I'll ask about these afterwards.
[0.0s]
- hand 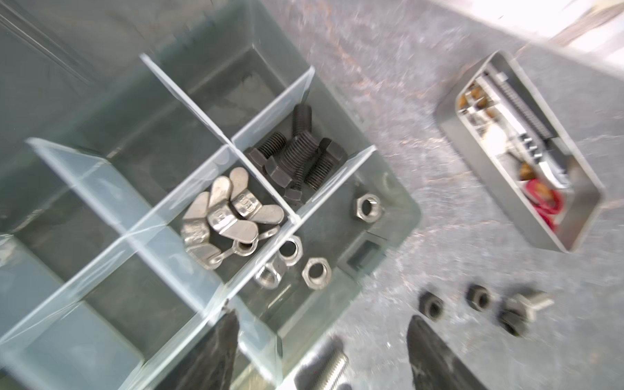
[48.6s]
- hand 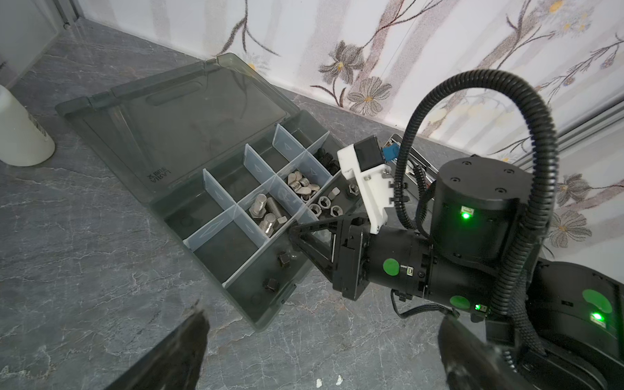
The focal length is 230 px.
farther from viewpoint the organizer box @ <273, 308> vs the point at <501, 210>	The organizer box @ <273, 308>
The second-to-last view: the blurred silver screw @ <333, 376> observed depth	0.195m
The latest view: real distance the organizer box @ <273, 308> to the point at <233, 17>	0.484m
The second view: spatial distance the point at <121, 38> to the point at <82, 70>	0.097m
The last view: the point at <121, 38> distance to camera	0.436m
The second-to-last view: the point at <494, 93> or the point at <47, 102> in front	The point at <47, 102>
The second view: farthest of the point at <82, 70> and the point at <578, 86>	The point at <578, 86>
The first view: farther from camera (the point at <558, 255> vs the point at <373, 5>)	The point at <558, 255>
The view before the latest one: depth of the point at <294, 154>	0.166m
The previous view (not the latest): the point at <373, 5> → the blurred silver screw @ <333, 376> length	0.325m
